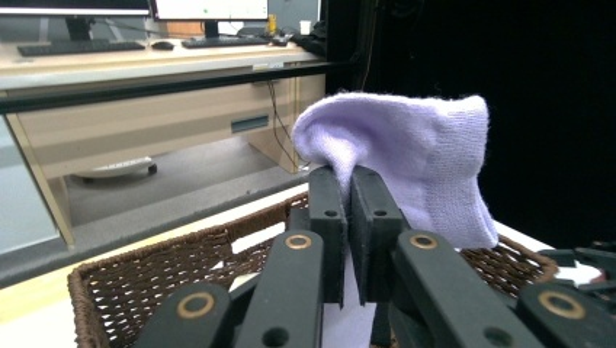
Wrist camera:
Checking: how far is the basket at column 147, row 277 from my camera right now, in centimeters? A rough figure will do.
The basket at column 147, row 277 sits about 33 cm away.
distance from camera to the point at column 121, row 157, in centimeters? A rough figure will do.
Roughly 135 cm.
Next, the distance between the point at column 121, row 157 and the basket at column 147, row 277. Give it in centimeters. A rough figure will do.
They're about 122 cm apart.
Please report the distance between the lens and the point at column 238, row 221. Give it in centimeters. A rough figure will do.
38 cm.
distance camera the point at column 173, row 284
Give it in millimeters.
Approximately 351 mm.
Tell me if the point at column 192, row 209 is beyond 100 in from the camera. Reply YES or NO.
NO
